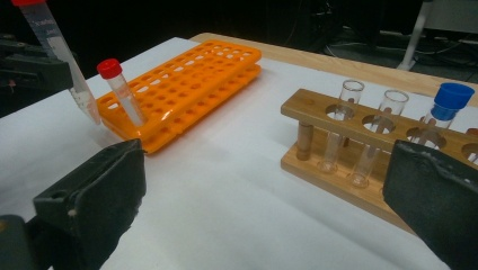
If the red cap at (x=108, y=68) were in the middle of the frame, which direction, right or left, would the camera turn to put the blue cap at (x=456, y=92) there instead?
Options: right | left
right
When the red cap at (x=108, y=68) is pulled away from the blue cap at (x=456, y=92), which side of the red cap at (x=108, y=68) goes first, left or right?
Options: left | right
left
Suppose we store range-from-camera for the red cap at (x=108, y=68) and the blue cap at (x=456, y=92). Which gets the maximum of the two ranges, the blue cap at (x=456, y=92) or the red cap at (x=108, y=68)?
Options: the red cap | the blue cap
the red cap
